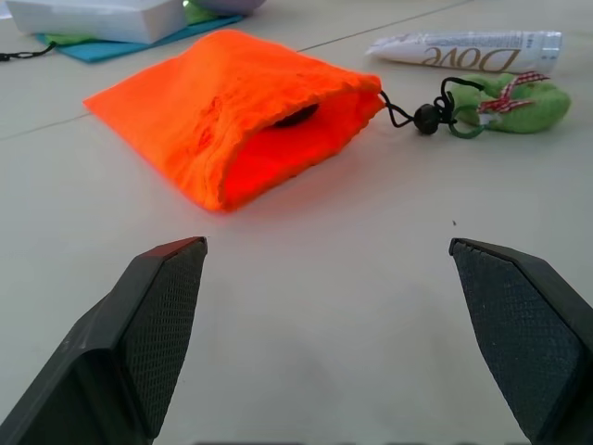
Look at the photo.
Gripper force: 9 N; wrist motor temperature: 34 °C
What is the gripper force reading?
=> The gripper force reading is 9 N.
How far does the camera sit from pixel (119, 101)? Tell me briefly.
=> Pixel (119, 101) sits 274 mm from the camera.
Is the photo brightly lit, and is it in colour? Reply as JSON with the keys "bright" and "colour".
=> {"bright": true, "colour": true}
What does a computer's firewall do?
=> A firewall monitors network traffic and blocks connections that its rules don't allow.
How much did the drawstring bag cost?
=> Can't tell from the photo.
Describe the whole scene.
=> A bright orange drawstring pouch lies open on a pale surface, with a white Dove tube and a small green fabric item with a checked ribbon to its right. Part of a white box and some blue and green items show at the top left. Two dark gripper fingers reach in from the lower corners.
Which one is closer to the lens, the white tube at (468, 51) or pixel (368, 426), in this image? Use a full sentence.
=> Looking at the white tube at (468, 51) and pixel (368, 426), what sits nearer the lens is pixel (368, 426).
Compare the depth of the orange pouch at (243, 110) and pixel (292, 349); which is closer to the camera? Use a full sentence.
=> Between the orange pouch at (243, 110) and pixel (292, 349), the one more in the foreground is pixel (292, 349).
